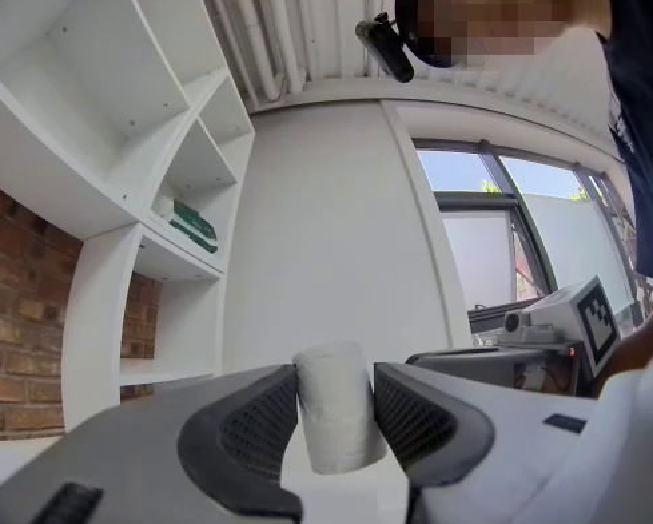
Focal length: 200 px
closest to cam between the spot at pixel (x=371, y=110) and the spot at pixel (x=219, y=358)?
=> The spot at pixel (x=219, y=358).
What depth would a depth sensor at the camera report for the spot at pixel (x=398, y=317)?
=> 77.7 cm.
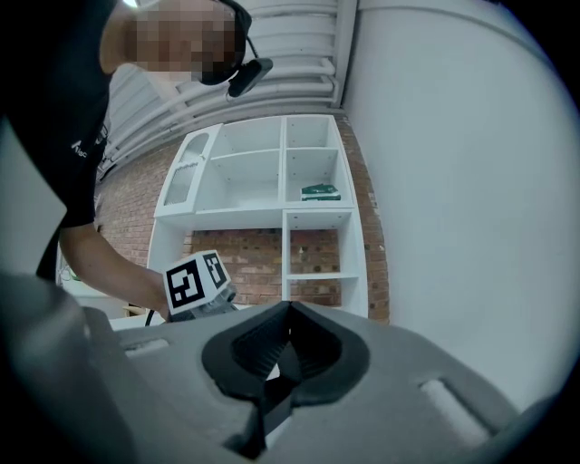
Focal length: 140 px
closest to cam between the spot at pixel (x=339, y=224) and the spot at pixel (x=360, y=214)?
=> The spot at pixel (x=339, y=224).
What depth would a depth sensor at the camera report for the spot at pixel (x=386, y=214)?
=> 78.4 cm.
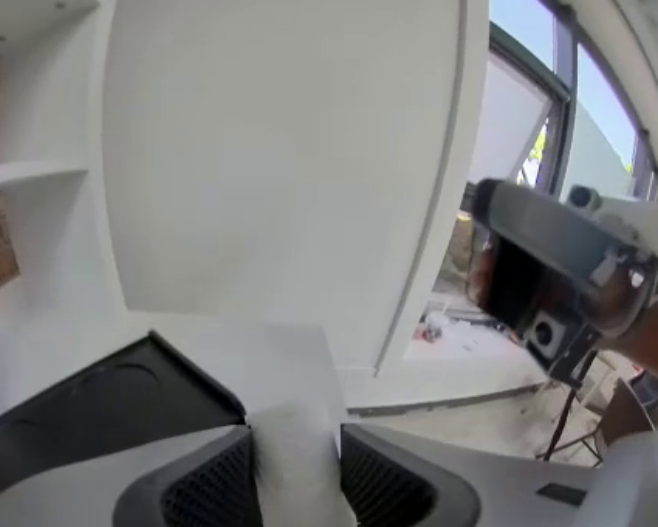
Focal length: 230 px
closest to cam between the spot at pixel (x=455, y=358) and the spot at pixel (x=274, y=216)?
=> The spot at pixel (x=274, y=216).
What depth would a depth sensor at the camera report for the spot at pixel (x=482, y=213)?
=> 11.6 cm.
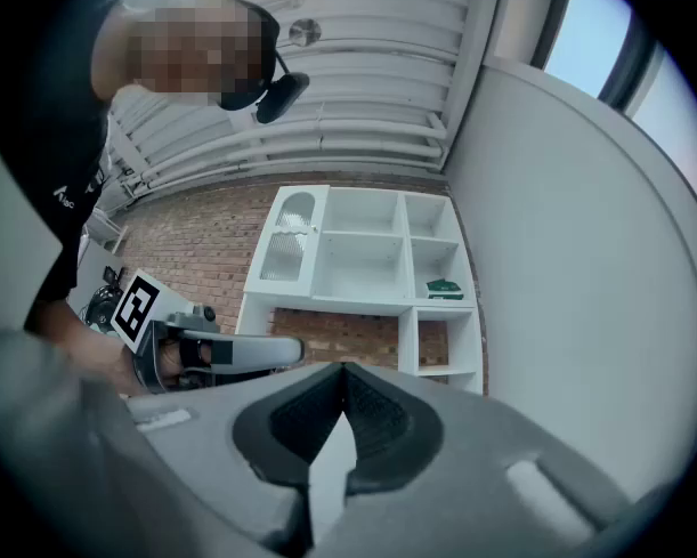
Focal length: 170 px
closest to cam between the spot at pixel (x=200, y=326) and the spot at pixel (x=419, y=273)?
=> The spot at pixel (x=200, y=326).
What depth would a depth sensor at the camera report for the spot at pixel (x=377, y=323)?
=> 97.0 cm.
